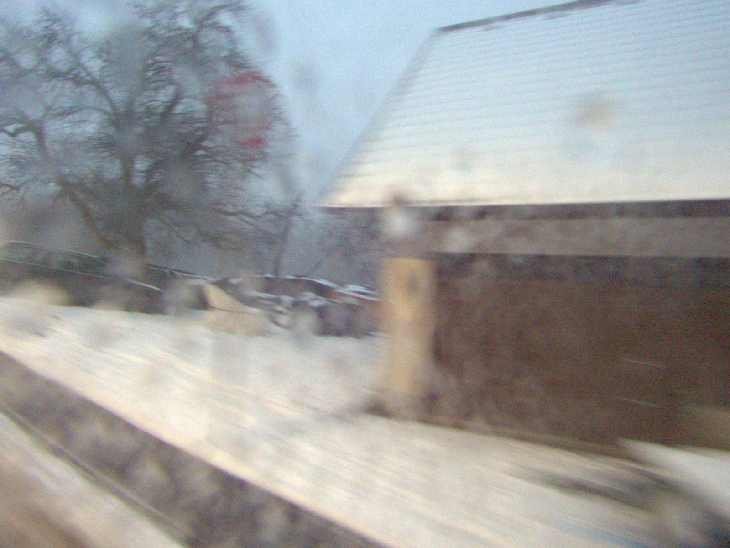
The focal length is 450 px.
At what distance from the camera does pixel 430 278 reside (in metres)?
6.07

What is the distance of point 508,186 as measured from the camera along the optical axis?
16.6ft

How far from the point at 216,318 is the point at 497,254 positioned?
6.68 meters

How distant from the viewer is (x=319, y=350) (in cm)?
970

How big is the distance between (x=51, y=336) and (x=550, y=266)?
6.77m

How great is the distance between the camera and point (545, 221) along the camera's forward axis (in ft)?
17.7

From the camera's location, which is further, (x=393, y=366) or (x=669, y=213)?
(x=393, y=366)

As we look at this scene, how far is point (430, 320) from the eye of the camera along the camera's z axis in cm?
611

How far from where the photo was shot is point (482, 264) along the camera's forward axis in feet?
19.3

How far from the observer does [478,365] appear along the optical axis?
19.3ft

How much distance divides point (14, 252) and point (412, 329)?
962cm

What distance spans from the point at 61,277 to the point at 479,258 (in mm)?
9916

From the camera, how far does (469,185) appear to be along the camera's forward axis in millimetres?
5280

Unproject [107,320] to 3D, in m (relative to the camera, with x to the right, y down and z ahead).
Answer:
(-5.16, 0.91, 8.89)

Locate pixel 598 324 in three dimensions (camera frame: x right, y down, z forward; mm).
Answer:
(2750, 567, 5352)

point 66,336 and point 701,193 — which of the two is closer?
point 701,193

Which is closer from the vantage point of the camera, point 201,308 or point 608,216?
point 608,216

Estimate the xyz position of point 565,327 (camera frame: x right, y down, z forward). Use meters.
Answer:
(2.43, 0.62, 5.49)

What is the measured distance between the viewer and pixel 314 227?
57.0ft

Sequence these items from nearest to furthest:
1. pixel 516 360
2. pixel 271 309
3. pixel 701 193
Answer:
pixel 701 193
pixel 516 360
pixel 271 309

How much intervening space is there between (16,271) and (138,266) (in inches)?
181

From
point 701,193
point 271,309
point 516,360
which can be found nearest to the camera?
point 701,193

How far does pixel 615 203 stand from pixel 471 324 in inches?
87.2
